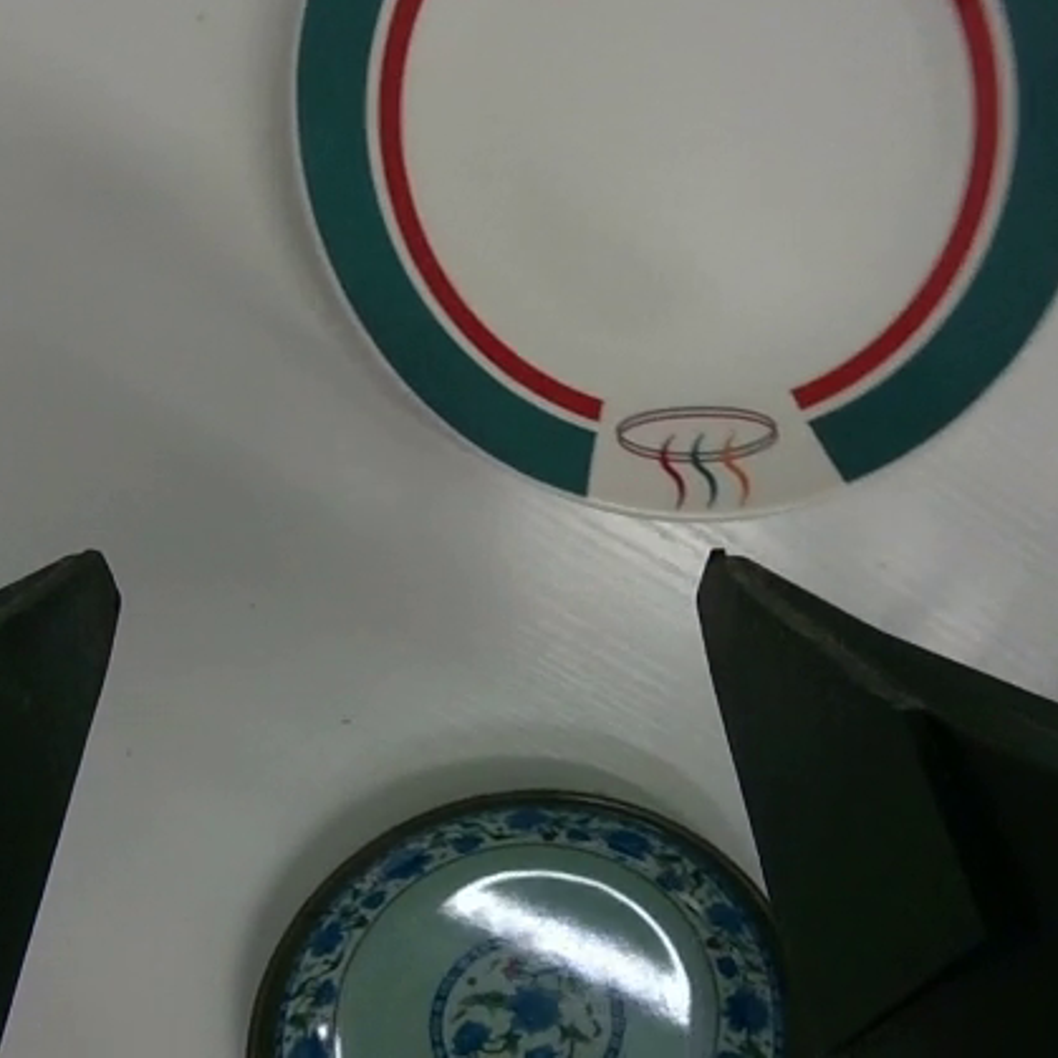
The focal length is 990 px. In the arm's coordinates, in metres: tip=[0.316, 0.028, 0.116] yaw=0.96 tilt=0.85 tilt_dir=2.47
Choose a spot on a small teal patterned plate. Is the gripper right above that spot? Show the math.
Small teal patterned plate: pixel (518, 925)
Going straight down, the gripper lands at: (391, 516)
Gap right in the picture ≈ 0.033 m
Gap up in the picture ≈ -0.112 m
Picture right, in the arm's axes = (cos(yaw), sin(yaw)) = (cos(0.96), sin(0.96)) = (0.574, 0.819)
Picture up, in the arm's axes = (-sin(yaw), cos(yaw)) = (-0.819, 0.574)
Move = gap right × picture right + gap up × picture up = 0.033 × (0.574, 0.819) + (-0.112) × (-0.819, 0.574) = (0.111, -0.037) m
Goal = tip + move = (0.316, 0.028) + (0.111, -0.037) = (0.427, -0.009) m
Length of the move = √(0.111² + (-0.037)²) = 0.117 m
Lined up (within 0.02 m)? 0.117 ≥ 0.02, so no
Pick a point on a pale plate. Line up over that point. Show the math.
Pale plate: pixel (698, 147)
Going straight down, the gripper lands at: (391, 516)
Gap right in the picture ≈ 0.079 m
Gap up in the picture ≈ 0.094 m
Picture right, in the arm's axes = (cos(yaw), sin(yaw)) = (cos(0.96), sin(0.96)) = (0.574, 0.819)
Picture up, in the arm's axes = (-sin(yaw), cos(yaw)) = (-0.819, 0.574)
Move = gap right × picture right + gap up × picture up = 0.079 × (0.574, 0.819) + 0.094 × (-0.819, 0.574) = (-0.032, 0.119) m
Goal = tip + move = (0.316, 0.028) + (-0.032, 0.119) = (0.284, 0.147) m
Length of the move = √((-0.032)² + 0.119²) = 0.123 m
Lined up to begin with (within 0.02 m)? 0.123 ≥ 0.02, so no
